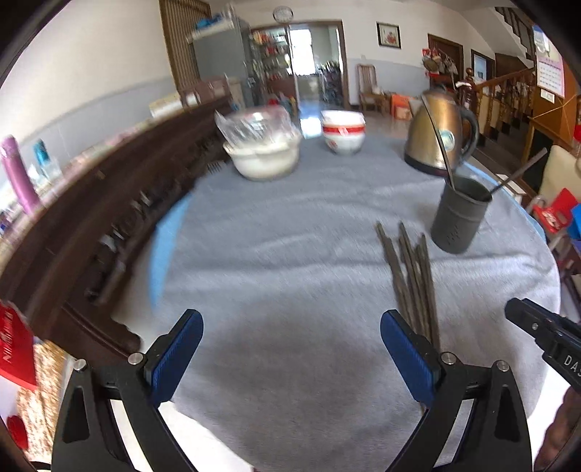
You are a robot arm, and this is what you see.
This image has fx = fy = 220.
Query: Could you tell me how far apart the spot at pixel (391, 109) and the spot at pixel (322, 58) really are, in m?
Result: About 1.753 m.
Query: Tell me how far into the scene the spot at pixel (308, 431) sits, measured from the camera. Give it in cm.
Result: About 14.7 cm.
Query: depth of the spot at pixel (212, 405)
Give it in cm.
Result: About 17.0 cm.
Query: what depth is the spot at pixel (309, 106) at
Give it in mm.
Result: About 3859 mm.
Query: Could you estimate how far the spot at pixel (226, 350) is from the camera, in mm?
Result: About 217 mm.
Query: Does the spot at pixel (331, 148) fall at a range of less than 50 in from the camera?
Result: Yes.
